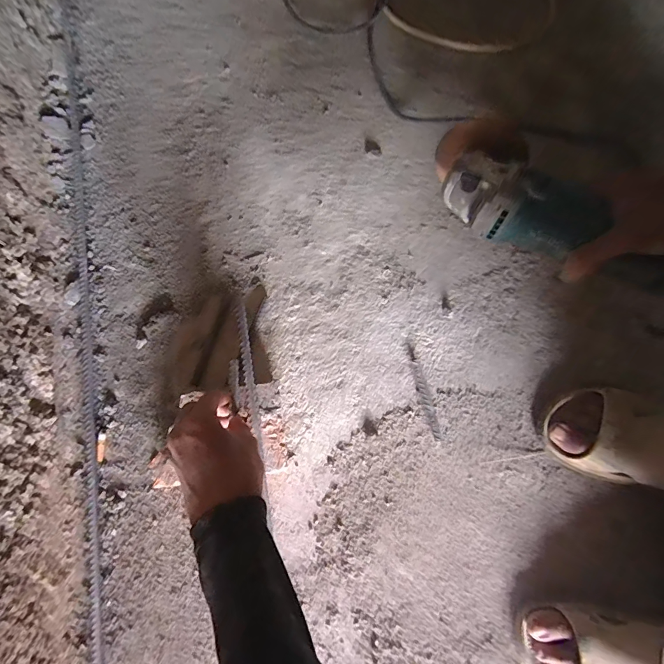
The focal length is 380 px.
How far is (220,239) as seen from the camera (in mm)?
520

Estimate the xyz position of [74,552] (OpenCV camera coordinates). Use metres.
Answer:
(-0.302, 0.258, 0.422)

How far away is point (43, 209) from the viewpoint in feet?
1.65

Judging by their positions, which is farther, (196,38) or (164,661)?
(196,38)

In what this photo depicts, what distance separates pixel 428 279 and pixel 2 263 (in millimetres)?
503

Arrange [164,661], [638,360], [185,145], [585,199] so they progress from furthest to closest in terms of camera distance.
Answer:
[185,145]
[638,360]
[164,661]
[585,199]

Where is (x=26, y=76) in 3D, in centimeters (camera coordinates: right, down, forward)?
(-42.7, -35.5, 53.0)

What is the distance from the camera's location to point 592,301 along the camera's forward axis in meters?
0.51

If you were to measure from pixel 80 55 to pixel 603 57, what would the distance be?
2.615 ft

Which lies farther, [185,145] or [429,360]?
[185,145]

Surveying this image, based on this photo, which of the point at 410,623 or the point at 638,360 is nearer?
the point at 410,623

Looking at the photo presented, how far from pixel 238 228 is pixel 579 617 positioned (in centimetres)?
61.1

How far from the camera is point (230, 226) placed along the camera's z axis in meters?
0.53

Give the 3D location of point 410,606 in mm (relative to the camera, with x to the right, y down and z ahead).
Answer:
(88, 312, 418)

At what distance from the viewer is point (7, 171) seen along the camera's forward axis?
1.474ft

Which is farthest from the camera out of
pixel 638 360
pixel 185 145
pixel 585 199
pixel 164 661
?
pixel 185 145

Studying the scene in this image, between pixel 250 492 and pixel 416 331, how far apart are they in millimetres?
295

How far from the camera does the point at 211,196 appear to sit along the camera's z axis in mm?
533

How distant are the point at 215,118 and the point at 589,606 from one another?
786mm

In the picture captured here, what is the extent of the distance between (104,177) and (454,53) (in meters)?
0.54

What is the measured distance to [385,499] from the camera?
0.44 m

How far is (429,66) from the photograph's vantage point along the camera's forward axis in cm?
59.7

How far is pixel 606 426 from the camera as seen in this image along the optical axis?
17.04 inches
